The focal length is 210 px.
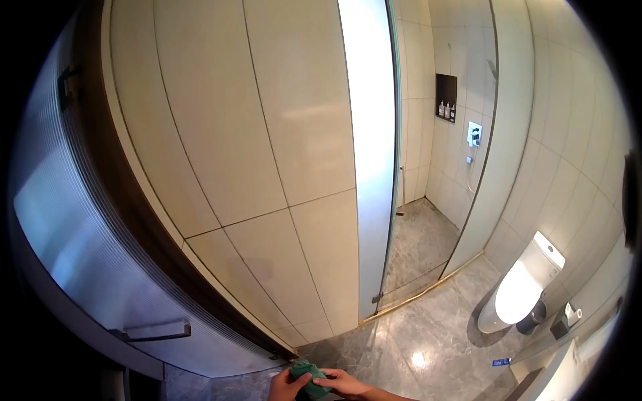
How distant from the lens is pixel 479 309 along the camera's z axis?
117.2cm

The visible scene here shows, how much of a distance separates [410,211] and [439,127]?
1009 mm

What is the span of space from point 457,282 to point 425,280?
1.095 ft

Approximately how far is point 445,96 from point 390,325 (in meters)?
2.103

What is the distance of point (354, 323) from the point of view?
4.166 ft

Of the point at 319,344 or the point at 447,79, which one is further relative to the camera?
the point at 447,79

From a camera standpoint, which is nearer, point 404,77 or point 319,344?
point 319,344

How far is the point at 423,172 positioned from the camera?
2215 millimetres

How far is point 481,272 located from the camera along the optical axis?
1446 millimetres

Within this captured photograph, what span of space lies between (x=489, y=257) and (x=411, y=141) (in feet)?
4.704

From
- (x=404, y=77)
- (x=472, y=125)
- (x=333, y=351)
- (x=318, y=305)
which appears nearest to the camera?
(x=318, y=305)

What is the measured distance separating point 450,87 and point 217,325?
2.364 m

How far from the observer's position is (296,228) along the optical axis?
0.612 m

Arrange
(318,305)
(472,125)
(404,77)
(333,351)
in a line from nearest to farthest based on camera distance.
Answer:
1. (318,305)
2. (333,351)
3. (472,125)
4. (404,77)

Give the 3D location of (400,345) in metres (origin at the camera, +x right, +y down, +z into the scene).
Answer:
(0.554, 1.042, 1.156)

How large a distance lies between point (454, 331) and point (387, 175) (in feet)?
4.633

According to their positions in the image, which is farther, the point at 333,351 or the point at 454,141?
the point at 454,141

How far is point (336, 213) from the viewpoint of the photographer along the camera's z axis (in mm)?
628

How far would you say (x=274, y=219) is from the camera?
568 mm

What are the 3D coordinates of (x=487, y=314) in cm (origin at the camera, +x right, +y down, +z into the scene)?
(125.2, 86.8, 102.5)

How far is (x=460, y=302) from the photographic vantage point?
1307mm

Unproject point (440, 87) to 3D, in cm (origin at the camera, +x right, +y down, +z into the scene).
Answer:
(114.0, -113.7, 155.7)

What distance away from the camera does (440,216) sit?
211.7 cm
